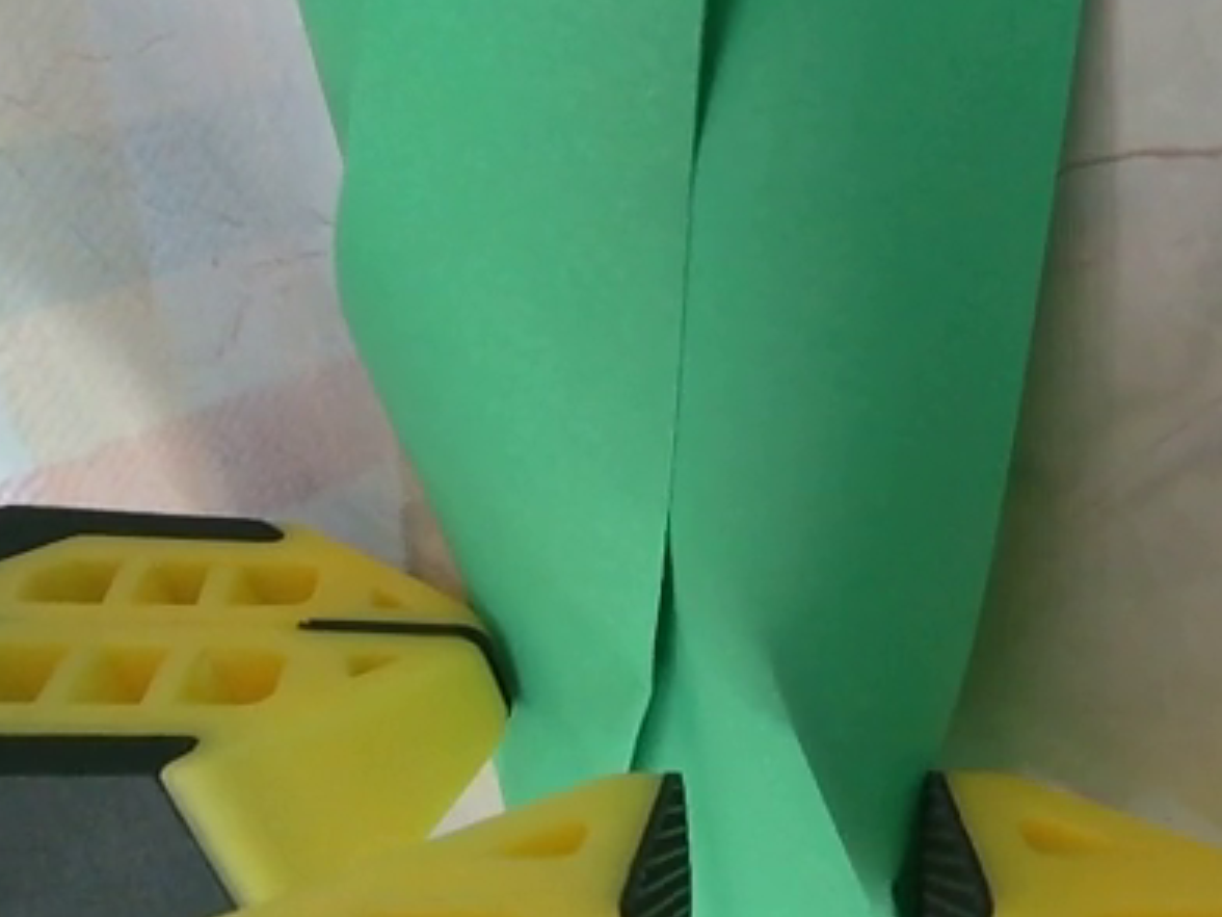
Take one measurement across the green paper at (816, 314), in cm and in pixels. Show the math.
Real size ≈ 2.5 cm
Endpoints: (691, 305), (1030, 332)
Size in pixels = √((1030 - 691)² + (332 - 305)²) = 340 px
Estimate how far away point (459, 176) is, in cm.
10.6
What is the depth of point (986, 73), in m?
0.08
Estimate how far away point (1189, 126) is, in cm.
7.2
